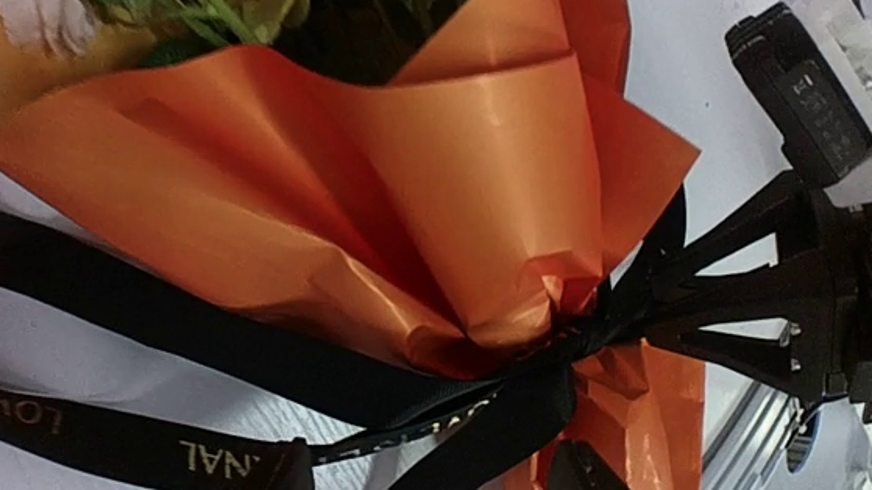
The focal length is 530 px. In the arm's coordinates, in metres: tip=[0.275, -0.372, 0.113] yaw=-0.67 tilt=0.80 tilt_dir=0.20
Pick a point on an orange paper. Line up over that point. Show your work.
Orange paper: at (448, 208)
Going straight down, the gripper lands at: (313, 391)
Error right in the picture: about 0.017 m
Error up in the picture: about 0.052 m
Picture right, in the arm's axes = (cos(yaw), sin(yaw)) = (cos(-0.67), sin(-0.67)) = (0.784, -0.621)
Picture up, in the arm's axes = (-sin(yaw), cos(yaw)) = (0.621, 0.784)
Move = error right * picture right + error up * picture up = 0.017 * (0.784, -0.621) + 0.052 * (0.621, 0.784) = (0.046, 0.030) m
Target = tip + move = (0.275, -0.372) + (0.046, 0.030) = (0.321, -0.342) m
Distance to move = sqrt(0.046^2 + 0.030^2) = 0.055 m
Lined up before the move (within 0.02 m)? 0.055 >= 0.02, so no
